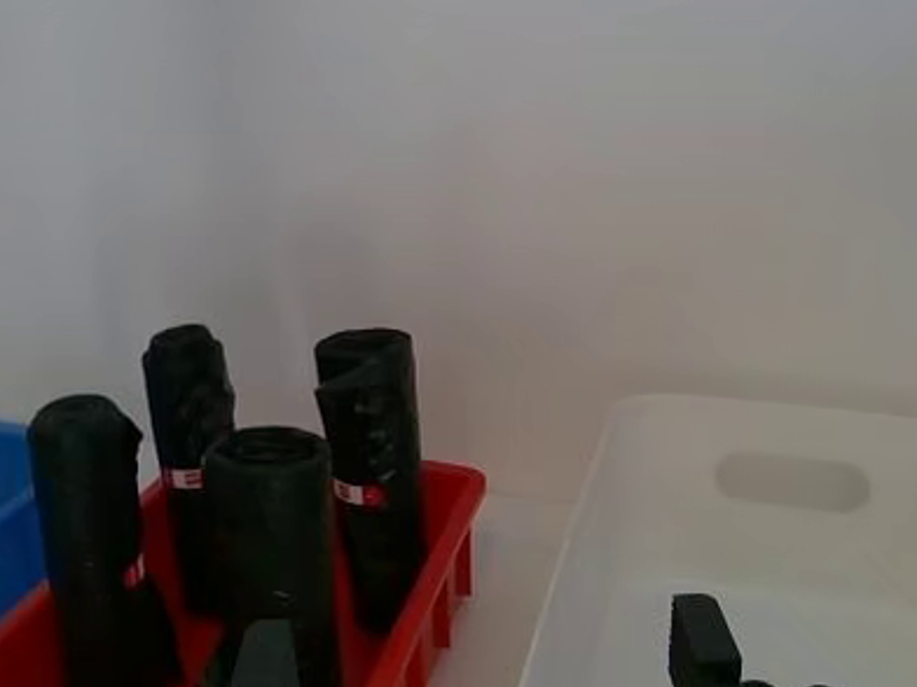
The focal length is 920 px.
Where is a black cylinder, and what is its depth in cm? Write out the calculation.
Location: (270, 470)
Opposite edges: (230, 606), (333, 599)
Size in the image = sqrt((333 - 230)^2 + (606 - 599)^2) = 103 px
Actual size ≈ 3.9 cm
Depth = focal length * actual size / size in the image = 920 * 3.9 / 103 = 34.8 cm
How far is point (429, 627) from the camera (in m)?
0.449
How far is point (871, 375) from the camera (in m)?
0.532
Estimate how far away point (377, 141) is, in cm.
56.3
